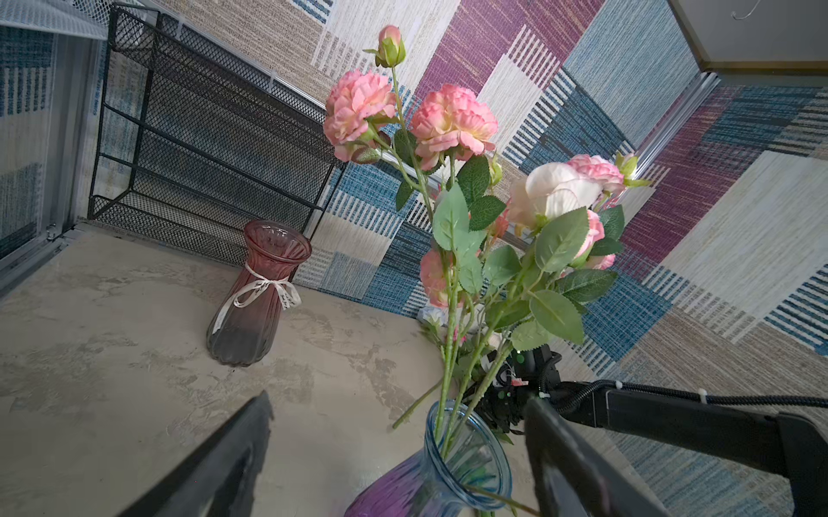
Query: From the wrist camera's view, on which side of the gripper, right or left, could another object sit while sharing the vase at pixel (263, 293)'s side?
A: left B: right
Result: A
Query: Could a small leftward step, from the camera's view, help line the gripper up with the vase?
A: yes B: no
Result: A
